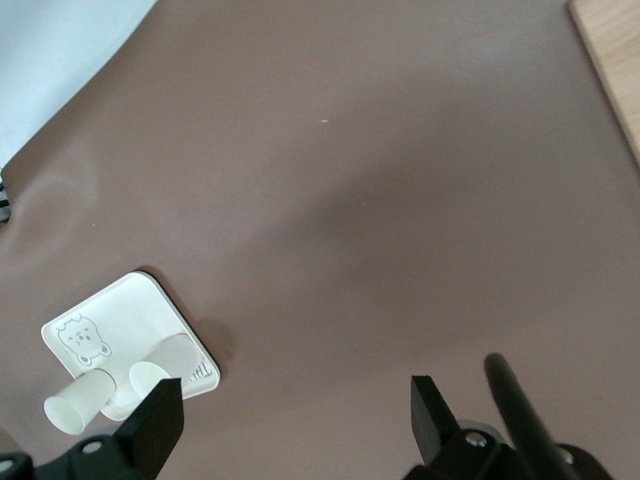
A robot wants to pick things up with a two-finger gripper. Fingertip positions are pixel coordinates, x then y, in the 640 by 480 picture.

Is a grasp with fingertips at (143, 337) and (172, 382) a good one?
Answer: Yes

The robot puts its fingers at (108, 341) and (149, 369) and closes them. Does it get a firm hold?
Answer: No

